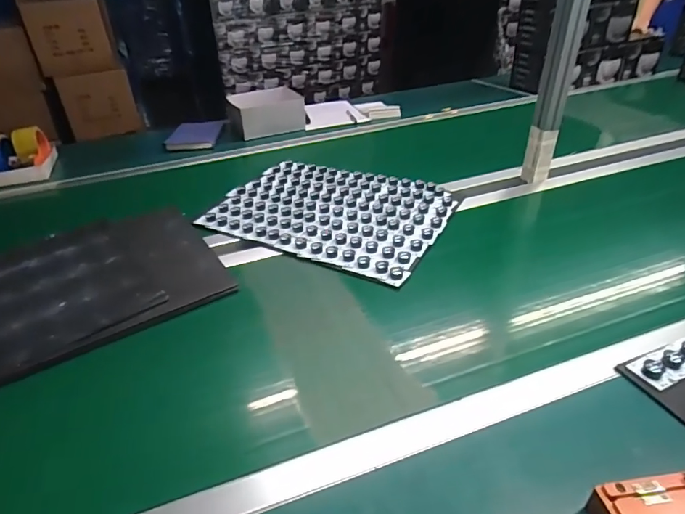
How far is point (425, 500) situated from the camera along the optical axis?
470 mm

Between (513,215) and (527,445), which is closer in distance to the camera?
(527,445)

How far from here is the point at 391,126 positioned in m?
1.420

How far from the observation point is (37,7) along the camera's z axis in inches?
78.80

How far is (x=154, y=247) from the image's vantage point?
2.739ft

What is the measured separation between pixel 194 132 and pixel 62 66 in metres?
1.352

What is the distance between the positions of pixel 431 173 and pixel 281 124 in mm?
482

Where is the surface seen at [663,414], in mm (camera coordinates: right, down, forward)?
(362, 178, 549)

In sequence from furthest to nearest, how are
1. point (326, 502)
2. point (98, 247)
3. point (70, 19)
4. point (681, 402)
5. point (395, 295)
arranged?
point (70, 19), point (98, 247), point (395, 295), point (681, 402), point (326, 502)

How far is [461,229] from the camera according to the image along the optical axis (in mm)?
1085

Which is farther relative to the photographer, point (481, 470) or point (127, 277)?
point (127, 277)

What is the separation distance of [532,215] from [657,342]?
0.499 m

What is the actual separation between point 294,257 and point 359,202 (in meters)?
0.221

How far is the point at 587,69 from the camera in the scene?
1.550m

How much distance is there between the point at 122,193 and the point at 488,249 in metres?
0.970

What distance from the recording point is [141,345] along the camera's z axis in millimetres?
641

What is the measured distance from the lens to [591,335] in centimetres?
66.4

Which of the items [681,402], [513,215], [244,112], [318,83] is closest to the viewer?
[681,402]

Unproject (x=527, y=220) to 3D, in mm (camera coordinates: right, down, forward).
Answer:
(420, -84, 1086)

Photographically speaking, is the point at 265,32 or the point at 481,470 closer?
the point at 481,470

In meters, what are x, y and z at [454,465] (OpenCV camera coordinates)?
(0.117, 0.219, 0.492)

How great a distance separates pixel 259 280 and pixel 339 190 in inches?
13.28

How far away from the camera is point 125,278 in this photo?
0.763 m
